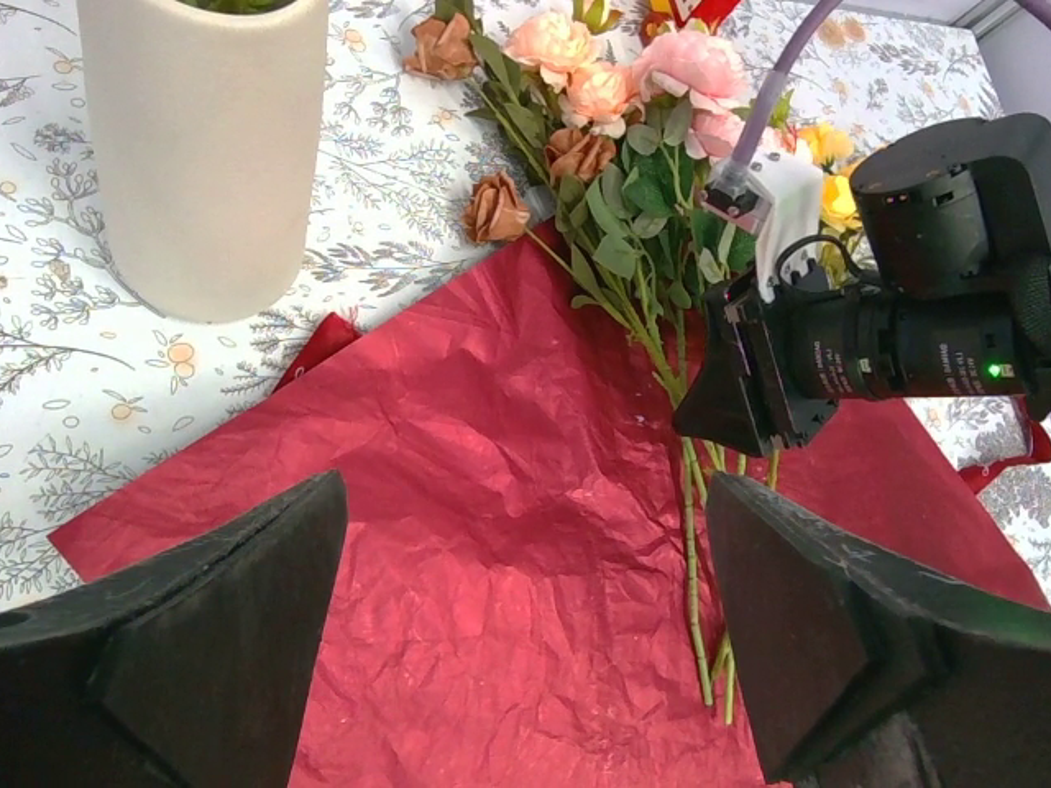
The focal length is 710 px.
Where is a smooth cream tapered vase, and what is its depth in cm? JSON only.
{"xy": [202, 77], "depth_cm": 22.3}
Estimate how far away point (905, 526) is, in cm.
56.0
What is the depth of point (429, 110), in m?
0.484
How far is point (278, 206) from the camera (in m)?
0.309
